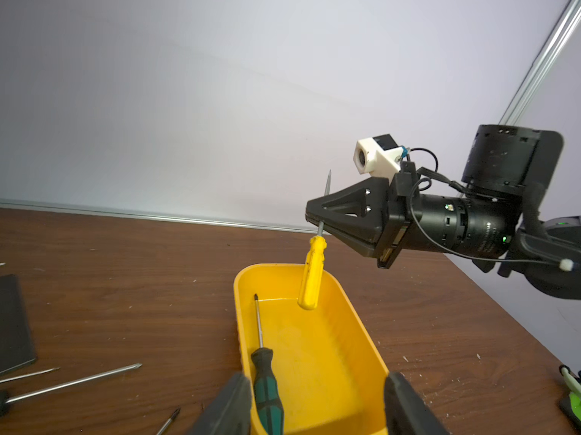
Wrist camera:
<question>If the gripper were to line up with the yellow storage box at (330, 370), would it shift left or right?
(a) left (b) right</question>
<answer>b</answer>
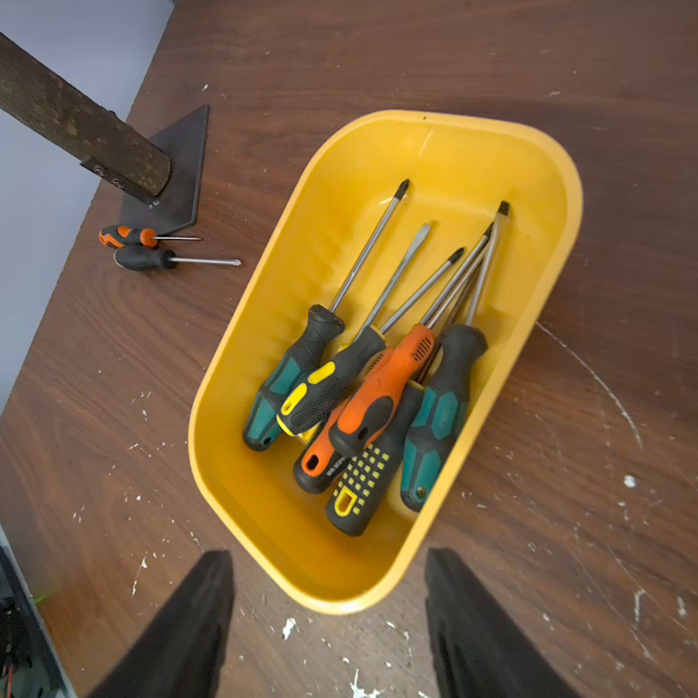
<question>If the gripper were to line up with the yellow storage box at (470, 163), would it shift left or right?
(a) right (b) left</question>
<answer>a</answer>
